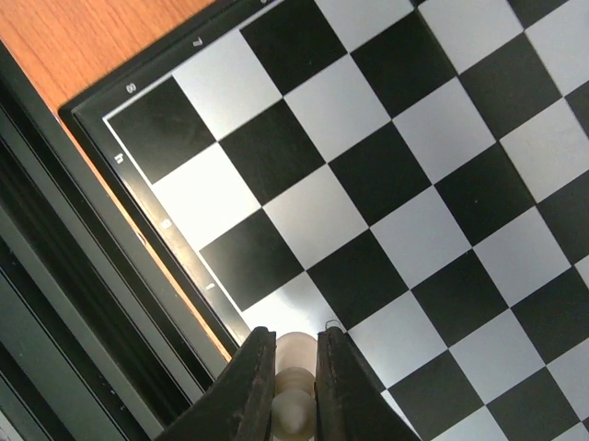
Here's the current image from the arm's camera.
Q1. From the camera, how far is point <522, 288>? Measure in cm.
A1. ~15.2 centimeters

Q2. please estimate depth for point <106, 38>
Measure in cm.
A2. ~15.5 centimeters

Q3. What distance separates point <106, 38> from point <197, 225>? Measure in cm.
A3. ~9.2 centimeters

Q4. Give the 3D distance separating point <522, 288> and point <458, 76>. Measure in cm.
A4. ~9.3 centimeters

